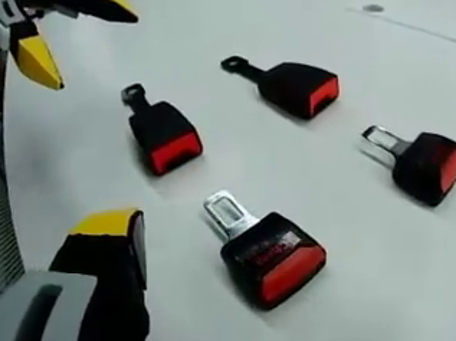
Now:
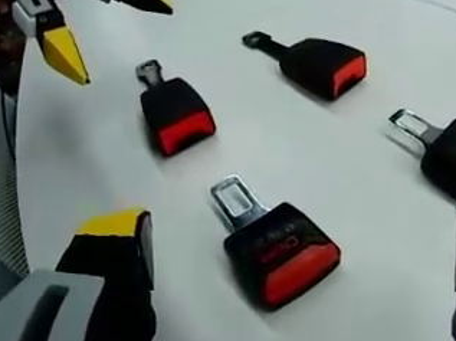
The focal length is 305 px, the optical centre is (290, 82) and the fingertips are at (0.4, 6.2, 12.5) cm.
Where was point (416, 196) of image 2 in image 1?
[390, 203]
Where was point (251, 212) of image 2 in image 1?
[242, 223]
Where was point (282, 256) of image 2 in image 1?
[275, 259]
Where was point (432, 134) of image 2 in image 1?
[401, 147]
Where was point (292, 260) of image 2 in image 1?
[284, 262]
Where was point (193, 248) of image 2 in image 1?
[190, 257]
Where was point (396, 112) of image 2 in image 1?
[368, 129]
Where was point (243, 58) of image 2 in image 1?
[223, 81]
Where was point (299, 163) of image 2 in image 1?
[281, 179]
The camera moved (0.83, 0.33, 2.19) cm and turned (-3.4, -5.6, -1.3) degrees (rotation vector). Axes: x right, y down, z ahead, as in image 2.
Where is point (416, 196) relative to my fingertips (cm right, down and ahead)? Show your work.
In image 1: (390, 203)
Lens distortion: too large to triangulate
Depth by eye ~ 18.0 cm
Right of the camera ~ 8.3 cm
Down from the camera ~ 7.5 cm
From the fingertips = (right, down, depth) - fingertips = (8.3, 7.5, 18.0) - (0.4, 6.2, 12.5) = (7.9, 1.3, 5.5) cm
If I closed now, would that point be between the fingertips? no
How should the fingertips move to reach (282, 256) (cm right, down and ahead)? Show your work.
In image 1: (275, 259)
Lens distortion: too large to triangulate
Depth by eye ~ 13.1 cm
Right of the camera ~ -0.4 cm
Down from the camera ~ 8.5 cm
From the fingertips = (right, down, depth) - fingertips = (-0.4, 8.5, 13.1) - (0.4, 6.2, 12.5) = (-0.8, 2.3, 0.6) cm
If I closed now, would that point be between the fingertips? no
